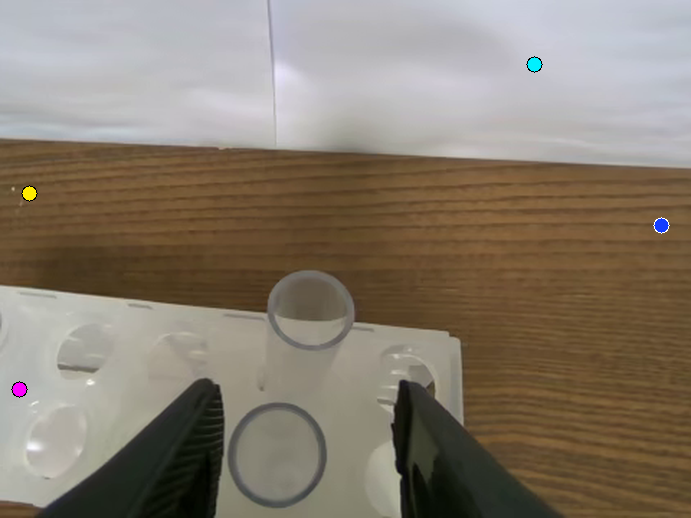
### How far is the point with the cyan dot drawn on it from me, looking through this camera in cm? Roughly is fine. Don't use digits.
Twenty-four centimetres

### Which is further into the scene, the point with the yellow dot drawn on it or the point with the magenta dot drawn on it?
The point with the yellow dot drawn on it

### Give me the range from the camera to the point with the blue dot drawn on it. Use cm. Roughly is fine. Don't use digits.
Twenty-eight centimetres

